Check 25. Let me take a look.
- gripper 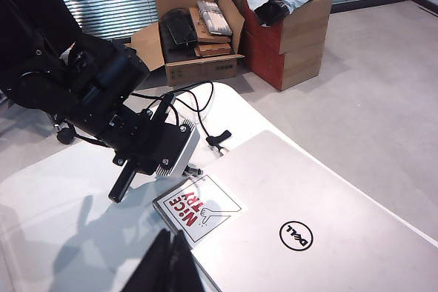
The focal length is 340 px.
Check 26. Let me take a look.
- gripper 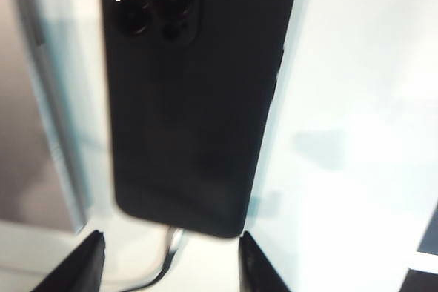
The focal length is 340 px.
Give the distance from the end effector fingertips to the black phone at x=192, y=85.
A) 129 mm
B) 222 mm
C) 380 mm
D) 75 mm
D) 75 mm
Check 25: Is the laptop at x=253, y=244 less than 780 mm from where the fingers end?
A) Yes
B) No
A) Yes
